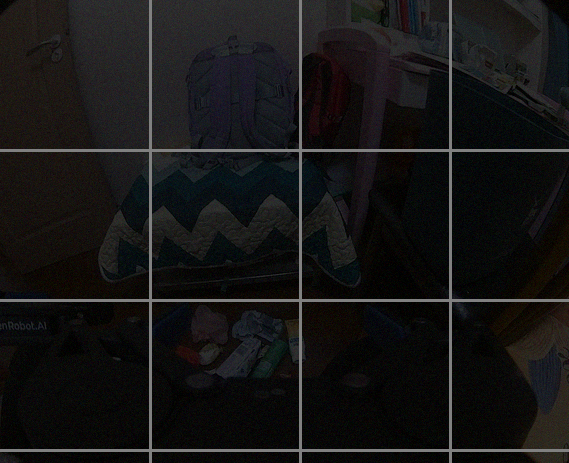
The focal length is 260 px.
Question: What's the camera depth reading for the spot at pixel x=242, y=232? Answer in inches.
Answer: 26.5 inches, roughly.

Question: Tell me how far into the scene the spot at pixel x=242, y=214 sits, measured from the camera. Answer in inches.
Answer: 25.3 inches or so.

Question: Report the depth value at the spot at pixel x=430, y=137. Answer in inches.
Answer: 12.6 inches from the camera.

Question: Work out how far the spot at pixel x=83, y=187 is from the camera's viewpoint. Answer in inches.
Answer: It's about 35.6 inches away.

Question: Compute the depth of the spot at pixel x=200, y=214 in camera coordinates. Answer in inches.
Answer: I'd say 24.7 inches.

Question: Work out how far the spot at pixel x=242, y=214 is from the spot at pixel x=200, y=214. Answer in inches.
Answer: I'd say 4.1 inches.

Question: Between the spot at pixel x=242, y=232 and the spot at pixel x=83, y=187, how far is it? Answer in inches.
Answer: Around 32.4 inches, point to point.

